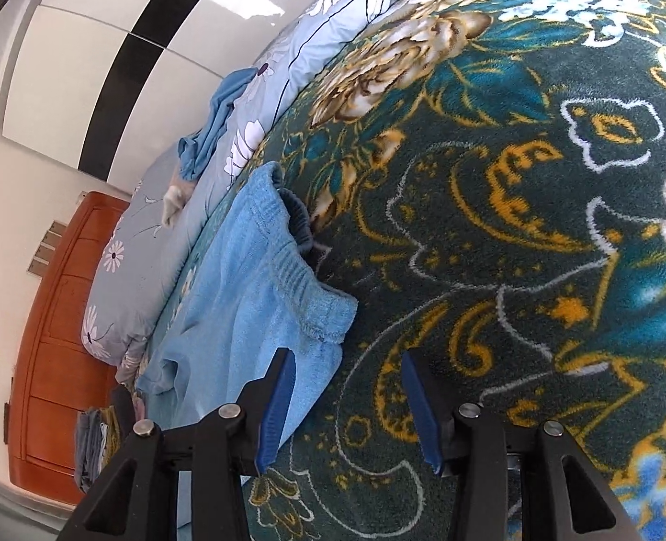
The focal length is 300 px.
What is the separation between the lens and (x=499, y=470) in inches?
1.87

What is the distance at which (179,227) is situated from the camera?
0.603m

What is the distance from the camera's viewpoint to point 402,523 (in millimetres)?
90

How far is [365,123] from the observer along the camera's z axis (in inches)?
8.74

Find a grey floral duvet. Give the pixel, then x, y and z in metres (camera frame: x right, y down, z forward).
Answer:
[156,238], at (-0.745, -0.140, 1.072)

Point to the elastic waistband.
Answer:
(299, 276)

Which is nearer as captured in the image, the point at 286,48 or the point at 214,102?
the point at 286,48

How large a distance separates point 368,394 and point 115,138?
7.266ft

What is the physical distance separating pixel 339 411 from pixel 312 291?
0.065 meters

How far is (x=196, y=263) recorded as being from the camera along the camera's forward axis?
53.3 centimetres

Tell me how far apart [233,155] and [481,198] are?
463mm

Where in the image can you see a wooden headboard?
(60, 333)

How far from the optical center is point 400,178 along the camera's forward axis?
0.542 feet

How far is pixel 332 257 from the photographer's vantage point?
19.1cm

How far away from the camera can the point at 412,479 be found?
9.7cm

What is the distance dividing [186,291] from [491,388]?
1.875 feet

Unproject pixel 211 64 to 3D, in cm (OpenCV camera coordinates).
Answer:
(-72.1, -120.6, 129.7)

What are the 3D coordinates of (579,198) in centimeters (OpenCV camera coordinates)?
(9.5, -2.9, 8.2)

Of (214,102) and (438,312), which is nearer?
(438,312)

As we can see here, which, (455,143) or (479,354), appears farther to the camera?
(455,143)
